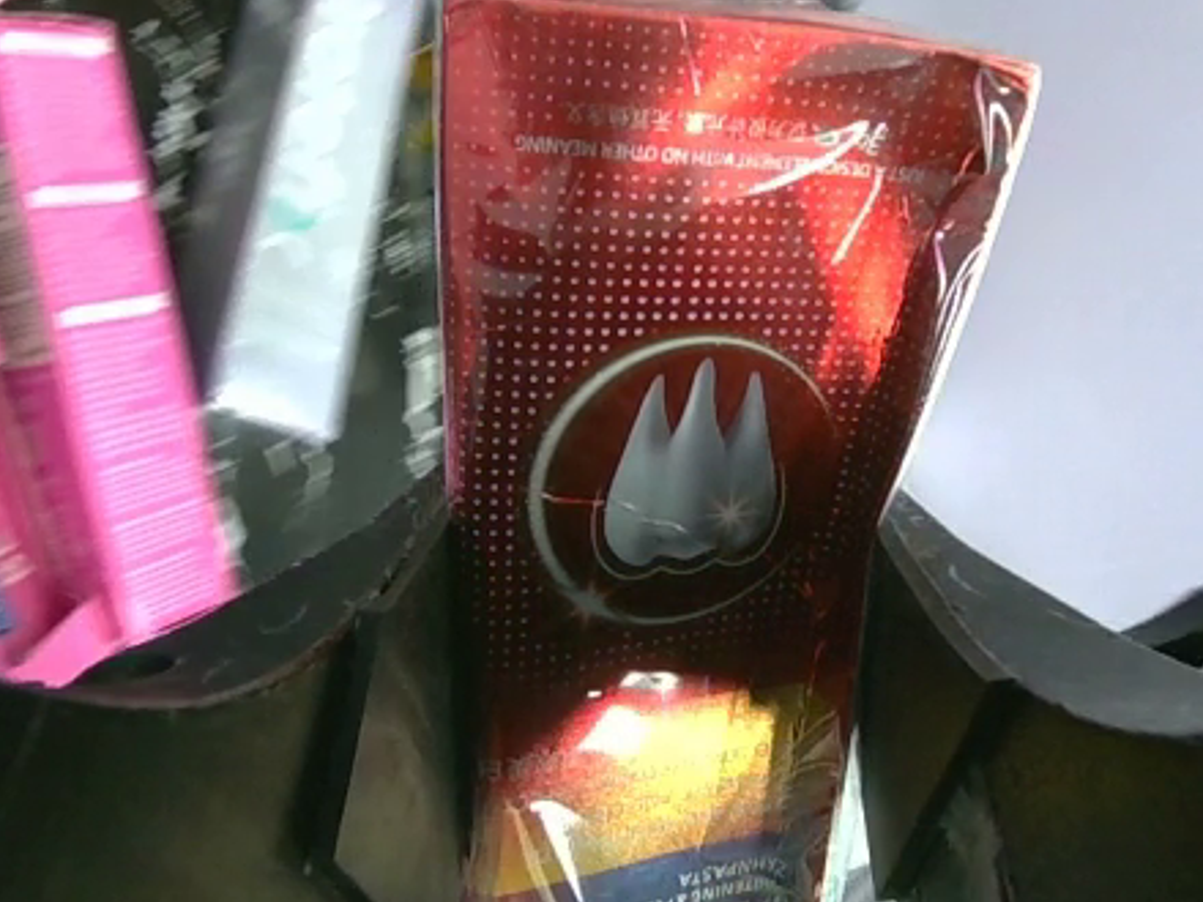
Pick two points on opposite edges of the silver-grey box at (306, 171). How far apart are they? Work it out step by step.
Actual span ≈ 5.5 cm
Endpoints: (206, 151), (385, 187)
Span in the image = sqrt((385 - 206)^2 + (187 - 151)^2) = 183 px
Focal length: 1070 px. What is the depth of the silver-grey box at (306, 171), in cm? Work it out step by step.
Depth = focal length * actual span / span in the image = 1070 * 5.5 / 183 = 32.2 cm
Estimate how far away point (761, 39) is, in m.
0.096
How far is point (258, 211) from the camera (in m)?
0.311
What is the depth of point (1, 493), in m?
0.263
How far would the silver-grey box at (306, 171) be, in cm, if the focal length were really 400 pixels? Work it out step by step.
Depth = focal length * actual span / span in the image = 400 * 5.5 / 183 = 12.0 cm
